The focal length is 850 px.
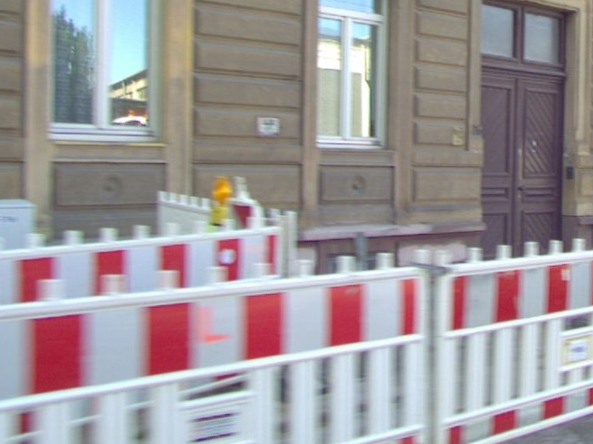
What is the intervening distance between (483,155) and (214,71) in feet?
12.5

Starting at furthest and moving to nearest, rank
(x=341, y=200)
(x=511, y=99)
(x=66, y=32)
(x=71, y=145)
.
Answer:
(x=511, y=99), (x=341, y=200), (x=66, y=32), (x=71, y=145)

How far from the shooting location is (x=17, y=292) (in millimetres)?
4279

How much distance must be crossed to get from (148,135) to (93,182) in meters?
0.76

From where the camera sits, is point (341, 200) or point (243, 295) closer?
point (243, 295)

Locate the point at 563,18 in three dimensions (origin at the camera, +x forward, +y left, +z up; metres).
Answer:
(10.77, -3.52, 2.59)

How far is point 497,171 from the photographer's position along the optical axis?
10268mm

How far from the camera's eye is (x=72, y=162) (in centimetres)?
732

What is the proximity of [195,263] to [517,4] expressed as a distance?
6855 millimetres

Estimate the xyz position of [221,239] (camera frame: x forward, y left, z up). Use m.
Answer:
(5.13, 0.42, -0.10)

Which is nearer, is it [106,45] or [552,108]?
[106,45]

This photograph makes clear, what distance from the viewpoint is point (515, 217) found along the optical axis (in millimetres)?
10496

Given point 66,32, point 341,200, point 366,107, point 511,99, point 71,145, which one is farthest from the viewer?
point 511,99

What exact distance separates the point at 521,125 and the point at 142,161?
199 inches

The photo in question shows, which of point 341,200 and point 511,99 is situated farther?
point 511,99

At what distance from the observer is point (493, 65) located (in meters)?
10.1

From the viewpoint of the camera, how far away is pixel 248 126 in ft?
26.6

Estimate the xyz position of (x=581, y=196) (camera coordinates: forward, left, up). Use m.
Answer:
(10.85, -3.76, 0.30)

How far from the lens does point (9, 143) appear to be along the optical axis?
7.01 m

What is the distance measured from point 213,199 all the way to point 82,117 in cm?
137

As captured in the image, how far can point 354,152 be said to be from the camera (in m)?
8.88

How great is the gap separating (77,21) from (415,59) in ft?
11.4

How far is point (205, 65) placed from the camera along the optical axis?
309 inches
